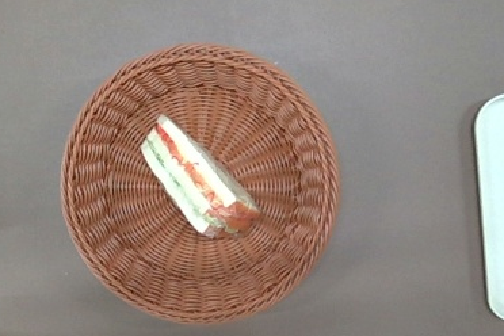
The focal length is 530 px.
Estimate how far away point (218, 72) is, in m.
0.55
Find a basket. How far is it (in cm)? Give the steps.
Location: (103, 217)
Edge pixels: (61, 183), (339, 183)
Apparent size = 339 − 61 = 278 px
True size ≈ 29.2 cm
Depth = focal length × true size / apparent size = 530 × 29.2 / 278 = 55.7 cm
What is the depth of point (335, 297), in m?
0.63
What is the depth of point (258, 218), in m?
0.59
